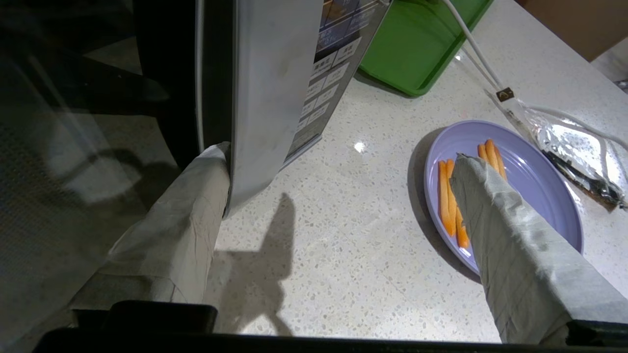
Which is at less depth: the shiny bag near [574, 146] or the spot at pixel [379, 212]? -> the spot at pixel [379, 212]
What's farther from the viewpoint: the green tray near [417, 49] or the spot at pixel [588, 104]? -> the spot at pixel [588, 104]
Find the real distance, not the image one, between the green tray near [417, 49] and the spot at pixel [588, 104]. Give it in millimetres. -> 311 mm
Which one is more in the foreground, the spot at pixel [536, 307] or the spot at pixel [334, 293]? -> the spot at pixel [536, 307]
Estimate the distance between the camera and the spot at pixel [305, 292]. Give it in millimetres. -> 244 mm
